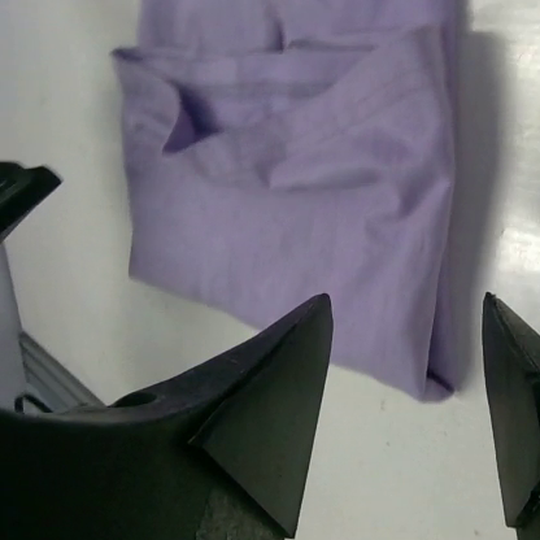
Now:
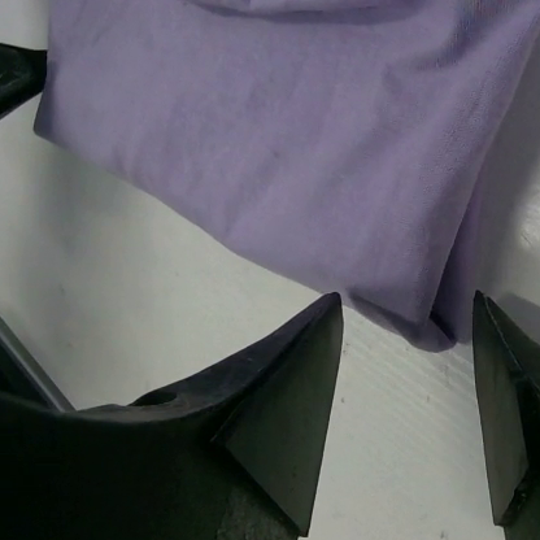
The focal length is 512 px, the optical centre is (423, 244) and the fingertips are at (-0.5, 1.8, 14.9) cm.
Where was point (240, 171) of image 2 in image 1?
[284, 294]
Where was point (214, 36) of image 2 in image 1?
[250, 206]
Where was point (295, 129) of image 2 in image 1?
[315, 263]
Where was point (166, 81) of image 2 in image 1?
[226, 236]
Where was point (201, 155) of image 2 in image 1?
[255, 284]
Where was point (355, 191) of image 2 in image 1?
[361, 304]
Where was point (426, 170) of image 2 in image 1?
[403, 288]
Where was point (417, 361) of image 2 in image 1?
[435, 409]
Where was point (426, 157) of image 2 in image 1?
[401, 279]
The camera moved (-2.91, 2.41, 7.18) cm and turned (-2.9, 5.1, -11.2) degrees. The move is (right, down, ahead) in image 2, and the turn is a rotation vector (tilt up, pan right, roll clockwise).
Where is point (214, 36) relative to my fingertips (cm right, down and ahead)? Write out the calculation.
Match in image 1: (250, 206)
Lens distortion: small
Corrected for the turn = (250, 206) rotated by (2.9, -5.1, 11.2) degrees = (210, 139)
Disparity in y = 139 - 36 = 103 px
Pixels from centre = 139 - 244 = -105 px
Depth = (focal length * move down - pixels from centre * move ahead) / disparity = (512 * 2.41 - (-105) * 7.18) / 103 = (1233.92 - (-753.9)) / 103 = 1987.82 / 103 = 19.3 cm
Right of the camera = (x - centre x) * depth / focal length = (214 - 423) * 19.3 / 512 = -7.9 cm
Down from the camera = (y - centre y) * depth / focal length = (36 - 244) * 19.3 / 512 = -7.8 cm
Offset = (right, down, depth) - fingertips = (-7.9, -7.8, 19.3) - (-0.5, 1.8, 14.9) = (-7.4, -9.6, 4.4) cm
Between the fingers? no
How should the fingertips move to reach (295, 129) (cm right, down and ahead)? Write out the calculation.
Match in image 1: (315, 263)
Lens distortion: small
Corrected for the turn = (315, 263) rotated by (2.9, -5.1, 11.2) degrees = (267, 211)
Disparity in y = 211 - 129 = 82 px
Pixels from centre = 211 - 244 = -33 px
Depth = (focal length * move down - pixels from centre * move ahead) / disparity = (512 * 2.41 - (-33) * 7.18) / 82 = (1233.92 - (-236.94)) / 82 = 1470.86 / 82 = 17.9 cm
Right of the camera = (x - centre x) * depth / focal length = (295 - 423) * 17.9 / 512 = -4.5 cm
Down from the camera = (y - centre y) * depth / focal length = (129 - 244) * 17.9 / 512 = -4.0 cm
Offset = (right, down, depth) - fingertips = (-4.5, -4.0, 17.9) - (-0.5, 1.8, 14.9) = (-4.0, -5.8, 3.0) cm
Between the fingers? no
